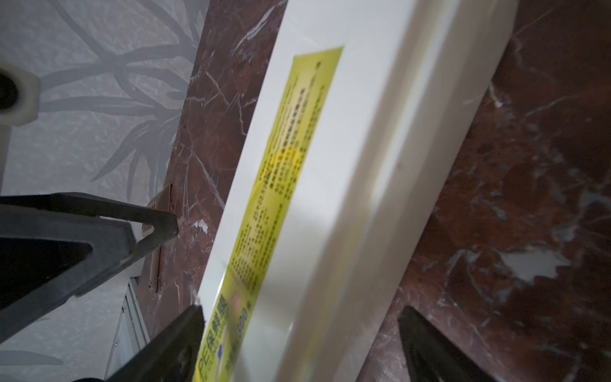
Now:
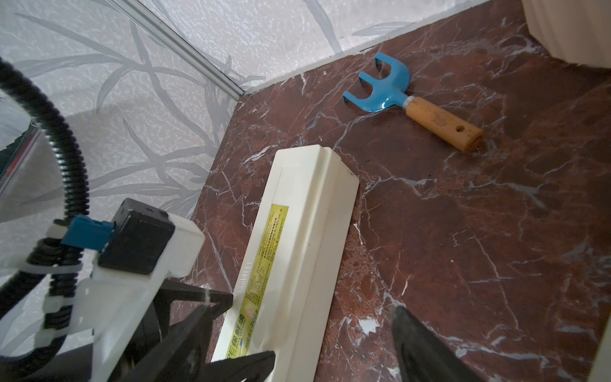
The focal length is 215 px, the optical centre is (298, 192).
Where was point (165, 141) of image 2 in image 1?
[118, 31]
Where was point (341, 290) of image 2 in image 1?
[448, 203]
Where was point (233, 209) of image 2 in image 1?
[226, 117]
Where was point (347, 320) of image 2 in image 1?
[469, 256]
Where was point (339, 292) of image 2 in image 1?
[441, 207]
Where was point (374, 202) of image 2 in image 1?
[534, 10]
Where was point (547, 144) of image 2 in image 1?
out of view
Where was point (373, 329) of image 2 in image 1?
[549, 272]
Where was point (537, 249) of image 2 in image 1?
out of view
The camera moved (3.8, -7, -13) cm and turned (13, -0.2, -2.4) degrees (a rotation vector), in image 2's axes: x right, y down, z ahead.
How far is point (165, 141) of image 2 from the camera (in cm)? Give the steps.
Match in image 1: (118, 31)
Lens distortion: small, but non-square pixels can throw off triangulation
Depth ≈ 60.1 cm
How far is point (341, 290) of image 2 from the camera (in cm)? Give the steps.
Match in image 1: (448, 203)
Lens distortion: small
Without the rotation = (448, 203) rotated by (-13, 0.2, 2.4) degrees = (454, 260)
Parallax in x = 454 - 341 = 113 px
Pixels from centre = 454 - 298 = 156 px
Depth = (focal length * move right - pixels from centre * move ahead) / parallax = (215 * 3.8 - 156 * (-13)) / 113 = (817 - (-2028)) / 113 = 2845 / 113 = 25.2 cm
